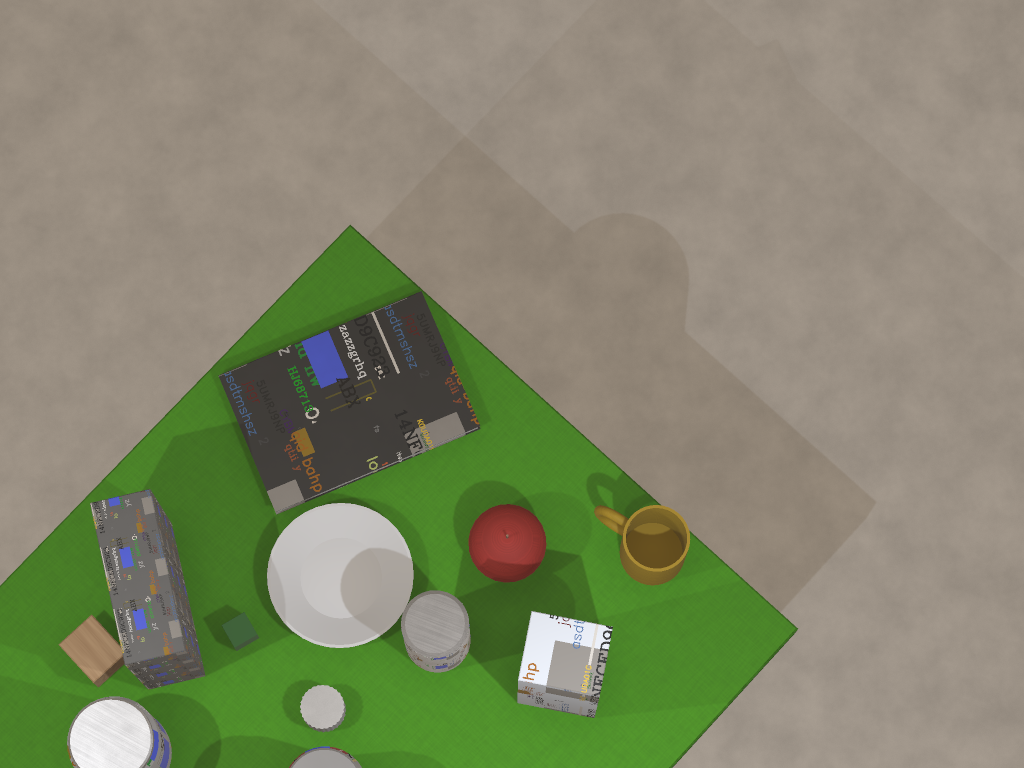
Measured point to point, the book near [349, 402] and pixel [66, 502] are 0.73 metres apart.
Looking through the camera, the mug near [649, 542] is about 3.14 metres away.
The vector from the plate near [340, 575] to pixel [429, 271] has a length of 0.78 metres.
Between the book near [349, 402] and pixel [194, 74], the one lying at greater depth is pixel [194, 74].
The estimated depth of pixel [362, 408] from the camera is 3.16 metres.
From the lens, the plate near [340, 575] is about 3.13 metres away.
